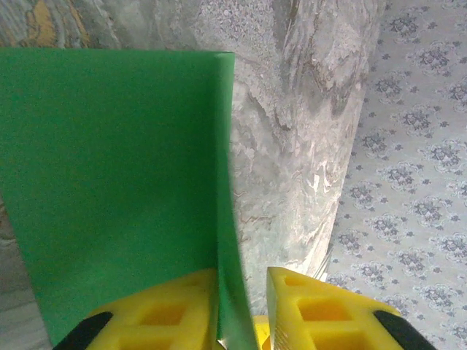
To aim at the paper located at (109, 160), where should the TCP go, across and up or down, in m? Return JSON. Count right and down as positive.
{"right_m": -0.041, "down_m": -0.037}
